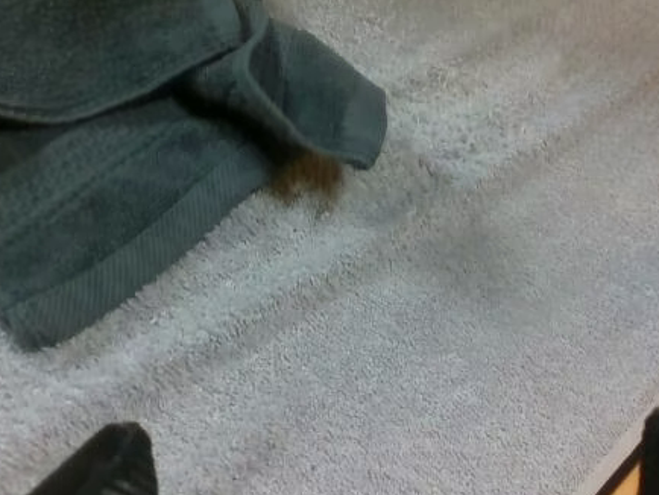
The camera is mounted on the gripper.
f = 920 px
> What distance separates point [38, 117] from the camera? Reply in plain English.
The distance between the lens and point [38, 117] is 38.2 centimeters.
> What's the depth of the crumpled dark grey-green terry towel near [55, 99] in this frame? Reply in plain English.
The crumpled dark grey-green terry towel near [55, 99] sits 38.8 centimeters from the camera.
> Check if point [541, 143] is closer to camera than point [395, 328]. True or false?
false
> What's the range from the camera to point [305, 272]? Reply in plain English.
The distance from the camera to point [305, 272] comes out to 39.6 centimeters.
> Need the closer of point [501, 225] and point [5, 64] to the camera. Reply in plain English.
Of point [501, 225] and point [5, 64], the shallower in depth is point [5, 64].
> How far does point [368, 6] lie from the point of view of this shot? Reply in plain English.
Point [368, 6] is at a depth of 50.1 centimeters.
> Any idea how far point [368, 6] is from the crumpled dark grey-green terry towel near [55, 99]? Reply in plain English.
distance from point [368, 6] to the crumpled dark grey-green terry towel near [55, 99] is roughly 18.8 centimeters
